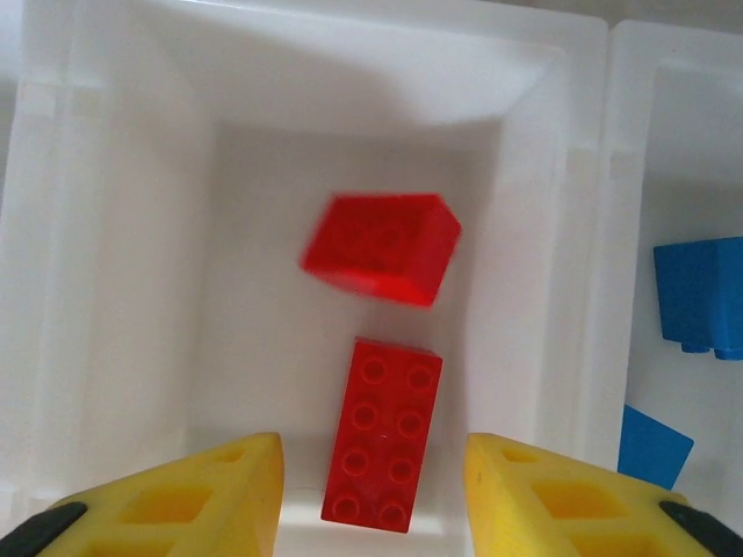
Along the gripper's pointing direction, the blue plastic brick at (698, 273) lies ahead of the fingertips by 7.9 centimetres.
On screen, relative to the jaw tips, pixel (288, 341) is higher.
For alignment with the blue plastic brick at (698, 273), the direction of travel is right.
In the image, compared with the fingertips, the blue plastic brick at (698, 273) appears higher.
